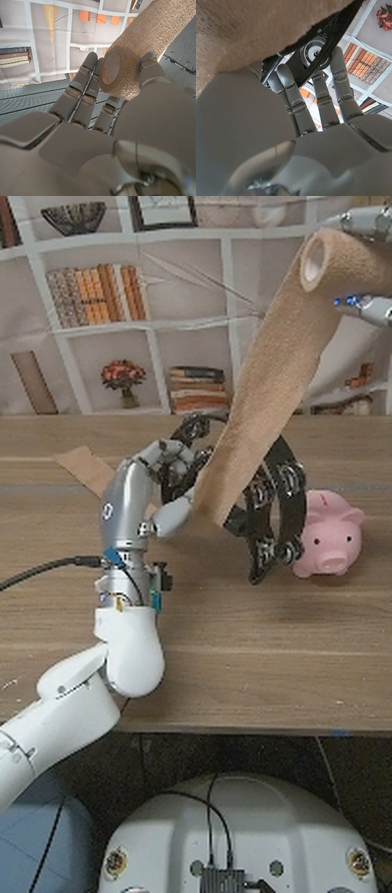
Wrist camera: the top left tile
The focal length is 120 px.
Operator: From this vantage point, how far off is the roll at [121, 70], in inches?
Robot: Approximately 4.4 in.
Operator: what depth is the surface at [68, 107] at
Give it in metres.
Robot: Approximately 0.101 m.
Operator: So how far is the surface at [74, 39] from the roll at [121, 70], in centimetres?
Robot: Approximately 59.9 cm.
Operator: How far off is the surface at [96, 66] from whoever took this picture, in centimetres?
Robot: Approximately 13.9 cm.
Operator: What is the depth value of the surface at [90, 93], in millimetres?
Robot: Approximately 126 mm.
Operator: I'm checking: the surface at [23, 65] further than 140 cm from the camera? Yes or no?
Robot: No.
